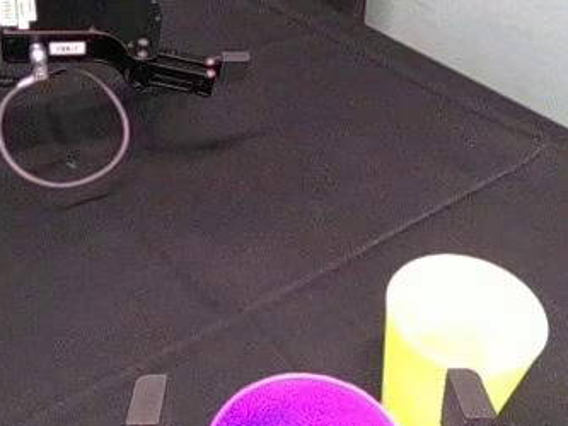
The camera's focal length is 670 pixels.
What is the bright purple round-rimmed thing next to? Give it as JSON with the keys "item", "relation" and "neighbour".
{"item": "purple round-rimmed object", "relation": "next to", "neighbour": "yellow cup"}
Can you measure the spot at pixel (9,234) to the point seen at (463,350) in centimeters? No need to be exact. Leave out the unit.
28
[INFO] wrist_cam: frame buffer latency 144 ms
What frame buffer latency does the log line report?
144 ms
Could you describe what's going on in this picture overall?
A gripper's two dark fingertips reach in from the bottom edge over a surface covered in black cloth, close to a yellow cup and a vivid purple round-rimmed object. At the upper left is a piece of black robotic equipment with a looped cable, and a pale panel stands at the upper right.
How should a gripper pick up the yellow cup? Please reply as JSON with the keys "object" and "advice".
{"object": "yellow cup", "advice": "Open the jaws wide enough to go around it, or put one jaw inside the rim, then close gently so it isn't crushed or tipped over."}
